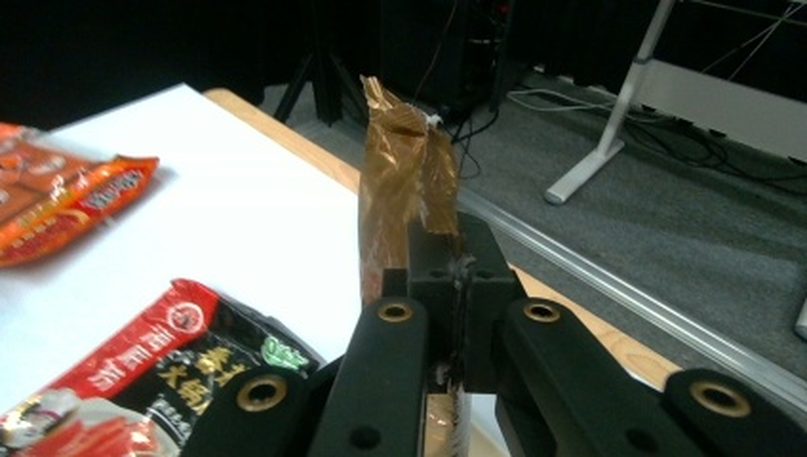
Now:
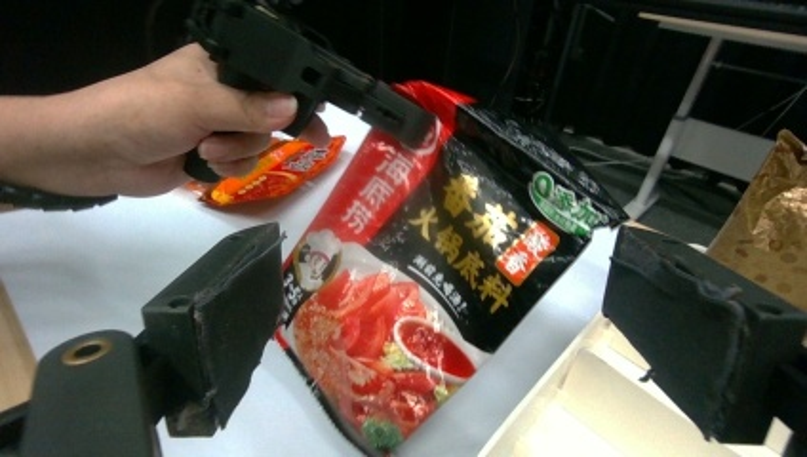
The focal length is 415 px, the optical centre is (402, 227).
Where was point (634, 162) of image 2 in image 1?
[605, 105]
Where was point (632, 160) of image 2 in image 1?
[603, 103]
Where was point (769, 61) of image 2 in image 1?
out of view
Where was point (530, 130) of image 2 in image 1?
moved
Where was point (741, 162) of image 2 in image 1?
[709, 109]
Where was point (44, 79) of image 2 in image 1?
out of view
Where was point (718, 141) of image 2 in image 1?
[681, 86]
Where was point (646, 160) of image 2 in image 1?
[618, 101]
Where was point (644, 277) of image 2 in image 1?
on the gripper
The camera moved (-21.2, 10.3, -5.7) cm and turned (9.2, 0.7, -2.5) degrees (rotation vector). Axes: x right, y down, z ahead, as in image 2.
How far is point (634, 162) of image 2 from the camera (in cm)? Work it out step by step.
In image 1: (605, 105)
Lens distortion: small
Corrected for the turn = (605, 105) rotated by (-9.2, -0.7, 2.5) degrees = (596, 184)
Disparity in x = 596 - 634 = -38 px
Pixels from centre = 596 - 402 = 194 px
Depth = (focal length * move right - pixels from centre * move ahead) / disparity = (415 * (-21.2) - 194 * (-5.7)) / (-38) = (-8798 - (-1105.8)) / (-38) = -7692.2 / (-38) = 202.4 cm
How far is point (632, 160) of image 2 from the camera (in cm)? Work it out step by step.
In image 1: (603, 103)
Lens distortion: small
Corrected for the turn = (603, 103) rotated by (-9.2, -0.7, 2.5) degrees = (594, 182)
Disparity in x = 594 - 632 = -38 px
Pixels from centre = 594 - 402 = 192 px
Depth = (focal length * move right - pixels from centre * move ahead) / disparity = (415 * (-21.2) - 192 * (-5.7)) / (-38) = (-8798 - (-1094.4)) / (-38) = -7703.6 / (-38) = 202.7 cm
